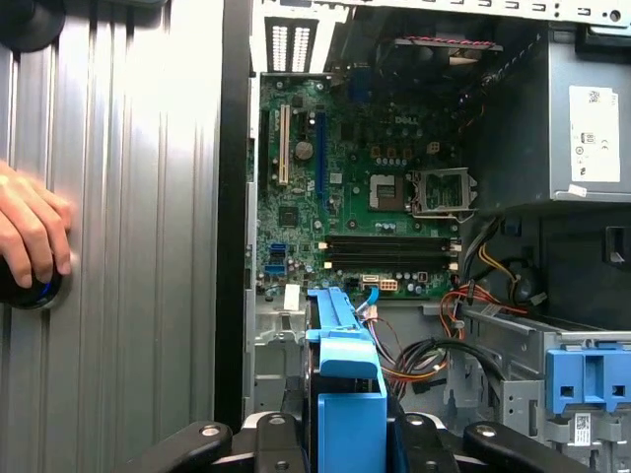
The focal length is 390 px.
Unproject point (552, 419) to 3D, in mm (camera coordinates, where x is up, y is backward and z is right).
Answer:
(-138, -299, 184)

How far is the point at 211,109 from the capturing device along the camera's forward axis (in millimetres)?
443

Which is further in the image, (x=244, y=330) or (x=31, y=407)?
(x=31, y=407)

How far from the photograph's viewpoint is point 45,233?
0.372 m

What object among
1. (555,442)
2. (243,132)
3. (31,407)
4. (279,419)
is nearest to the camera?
(279,419)

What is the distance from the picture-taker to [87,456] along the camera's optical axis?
419 mm

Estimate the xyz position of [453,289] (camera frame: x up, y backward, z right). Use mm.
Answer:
(-54, -444, 157)

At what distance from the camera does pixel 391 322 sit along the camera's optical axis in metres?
0.450

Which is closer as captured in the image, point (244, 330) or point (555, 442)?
point (244, 330)

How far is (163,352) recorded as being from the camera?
1.414 ft

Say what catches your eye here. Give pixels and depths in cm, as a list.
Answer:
- motherboard (355,197): 43.7 cm

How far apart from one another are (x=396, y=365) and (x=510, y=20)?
12.79 inches

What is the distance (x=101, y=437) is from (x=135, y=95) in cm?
38.0

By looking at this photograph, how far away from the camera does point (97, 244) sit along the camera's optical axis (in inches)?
16.80

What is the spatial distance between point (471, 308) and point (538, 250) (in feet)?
0.424

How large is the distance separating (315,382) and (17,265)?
0.359m

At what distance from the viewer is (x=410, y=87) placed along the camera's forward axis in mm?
391

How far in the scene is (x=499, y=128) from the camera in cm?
38.2
